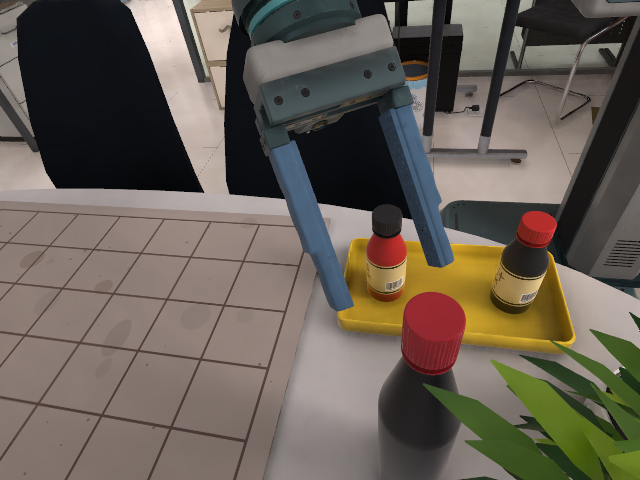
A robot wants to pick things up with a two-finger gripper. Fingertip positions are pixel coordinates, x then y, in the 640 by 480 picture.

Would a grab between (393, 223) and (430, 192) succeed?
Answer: No

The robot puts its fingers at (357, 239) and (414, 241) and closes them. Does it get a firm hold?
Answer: Yes

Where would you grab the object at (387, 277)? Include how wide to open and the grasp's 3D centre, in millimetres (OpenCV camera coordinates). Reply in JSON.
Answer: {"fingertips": [[361, 238], [410, 239]], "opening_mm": 51, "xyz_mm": [69, -1, 419]}

